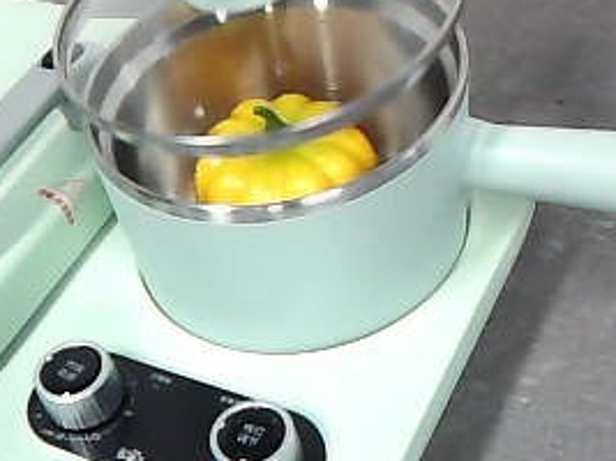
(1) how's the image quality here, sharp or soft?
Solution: It's bright enough but a bit soft, with fine details like the knob labels too blurry to read.
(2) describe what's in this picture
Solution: A yellow pumpkin-like vegetable sits in a mint green pot with a clear lid over it, on a pale green appliance with two control knobs.
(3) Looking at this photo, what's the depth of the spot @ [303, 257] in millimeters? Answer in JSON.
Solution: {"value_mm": 396}
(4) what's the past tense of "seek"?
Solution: Sought
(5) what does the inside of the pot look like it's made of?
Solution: Shiny metal, probably stainless steel
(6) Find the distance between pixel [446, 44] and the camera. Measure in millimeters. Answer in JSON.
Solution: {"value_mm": 410}
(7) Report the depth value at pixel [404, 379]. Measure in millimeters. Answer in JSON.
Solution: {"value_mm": 420}
